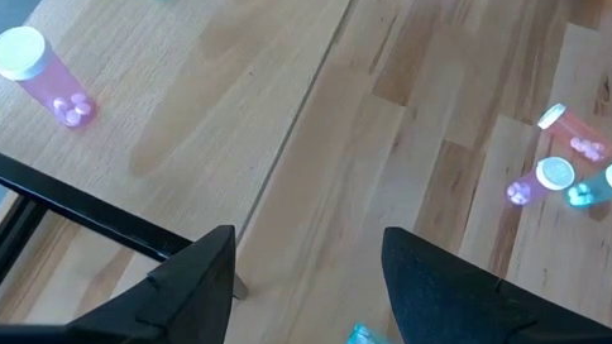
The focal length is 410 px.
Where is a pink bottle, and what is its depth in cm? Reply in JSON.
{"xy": [25, 60], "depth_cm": 18.9}
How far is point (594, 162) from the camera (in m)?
0.393
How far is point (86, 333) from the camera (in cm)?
3.6
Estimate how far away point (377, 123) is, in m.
0.408
